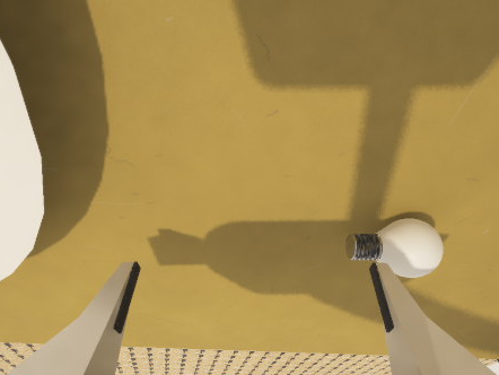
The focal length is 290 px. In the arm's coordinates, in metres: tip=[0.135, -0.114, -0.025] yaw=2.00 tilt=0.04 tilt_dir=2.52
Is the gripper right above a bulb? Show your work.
Bulb: pixel (400, 247)
Going straight down, the gripper lands at: (255, 220)
Offset right in the image ~ 0.060 m
Offset up in the image ~ 0.003 m
Image right, in the arm's axes = (cos(yaw), sin(yaw)) = (cos(2.00), sin(2.00)) = (-0.416, 0.909)
Image up, in the arm's axes = (-sin(yaw), cos(yaw)) = (-0.909, -0.416)
Move = offset right * image right + offset up * image up = 0.060 * (-0.416, 0.909) + 0.003 * (-0.909, -0.416) = (-0.028, 0.053) m
Goal = tip + move = (0.135, -0.114) + (-0.028, 0.053) = (0.107, -0.061) m
Length of the move = sqrt((-0.028)**2 + 0.053**2) = 0.060 m
Lined up (within 0.02 m)? 0.060 >= 0.02, so no
